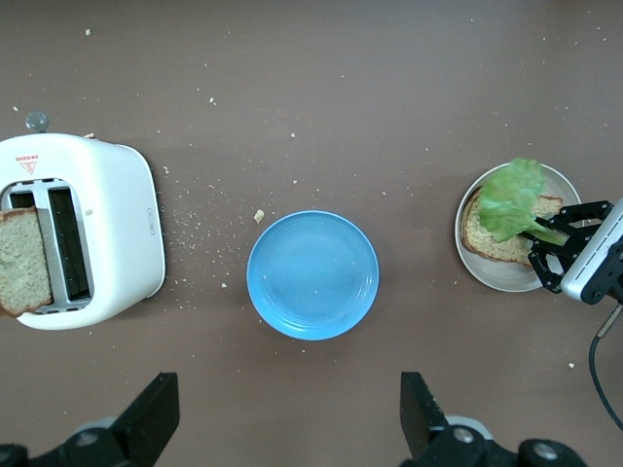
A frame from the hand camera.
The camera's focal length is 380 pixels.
Is the blue plate small enough across to fit a 40 cm opening?
A. Yes
B. No
A
